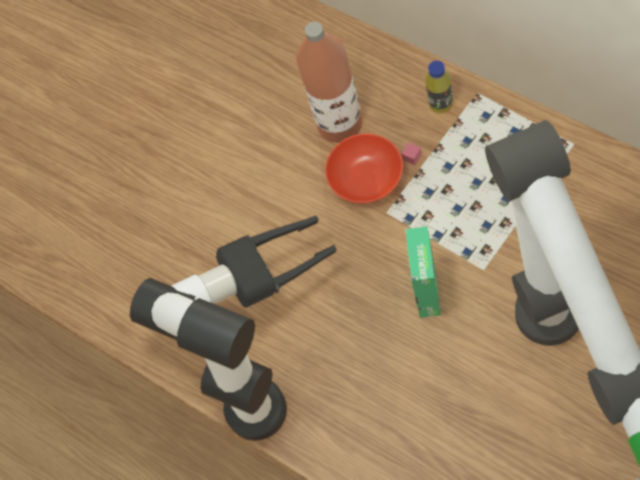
1. The bowl at <364, 168> — depth, in cm? Digits only.
229
2. Along the viewing direction, how far away is the spot at <116, 131>, in cm? Digits only.
241
3. How much distance separates the camera from the bottle at <439, 87>, in cm? Digits only.
224
